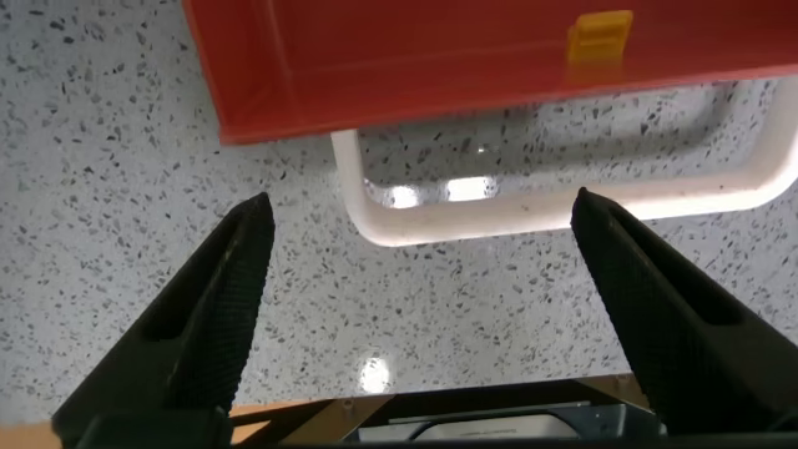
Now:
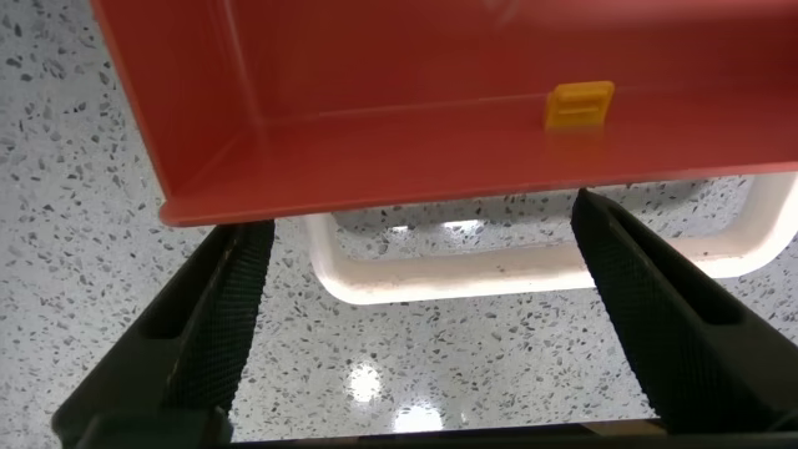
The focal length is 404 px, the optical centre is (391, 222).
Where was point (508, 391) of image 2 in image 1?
[528, 344]
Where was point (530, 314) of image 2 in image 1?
[549, 265]
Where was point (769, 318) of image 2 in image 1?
[783, 264]
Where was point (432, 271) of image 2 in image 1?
[459, 212]
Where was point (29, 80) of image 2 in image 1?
[71, 42]
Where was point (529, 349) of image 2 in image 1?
[549, 301]
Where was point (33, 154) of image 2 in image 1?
[74, 116]
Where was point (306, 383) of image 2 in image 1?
[333, 342]
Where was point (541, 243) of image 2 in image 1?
[561, 189]
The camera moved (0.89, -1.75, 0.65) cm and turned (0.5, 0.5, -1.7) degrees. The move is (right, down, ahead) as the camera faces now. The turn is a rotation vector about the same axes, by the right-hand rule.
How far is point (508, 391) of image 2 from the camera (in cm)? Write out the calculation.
Same point in image 1: (528, 344)
Lens distortion: small
Corrected for the turn = (528, 344) rotated by (-0.5, -0.5, 1.7) degrees = (521, 351)
Parallax in y = 351 - 391 = -40 px
Pixels from centre = 351 - 222 = 129 px
Depth = (focal length × move down - pixels from centre × move ahead) / parallax = (404 × (-1.75) - 129 × 0.65) / (-40) = (-707 - 83.85) / (-40) = -790.85 / (-40) = 19.8 cm
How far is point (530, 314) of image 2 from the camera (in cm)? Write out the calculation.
Same point in image 1: (549, 265)
Lens distortion: small
Corrected for the turn = (549, 265) rotated by (-0.5, -0.5, 1.7) degrees = (544, 273)
Parallax in y = 273 - 314 = -41 px
Pixels from centre = 273 - 222 = 51 px
Depth = (focal length × move down - pixels from centre × move ahead) / parallax = (404 × (-1.75) - 51 × 0.65) / (-41) = (-707 - 33.15) / (-41) = -740.15 / (-41) = 18.1 cm
